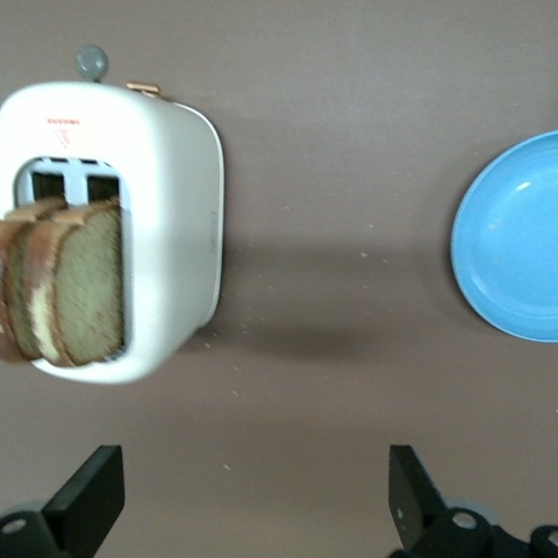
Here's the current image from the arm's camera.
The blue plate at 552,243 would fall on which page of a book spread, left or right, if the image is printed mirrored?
Left.

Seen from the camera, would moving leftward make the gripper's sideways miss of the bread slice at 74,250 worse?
No.

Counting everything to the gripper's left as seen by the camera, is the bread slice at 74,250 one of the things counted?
Yes.

